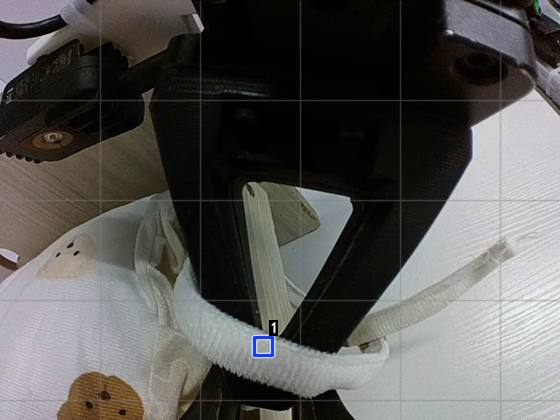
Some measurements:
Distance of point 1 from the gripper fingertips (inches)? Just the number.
1.5
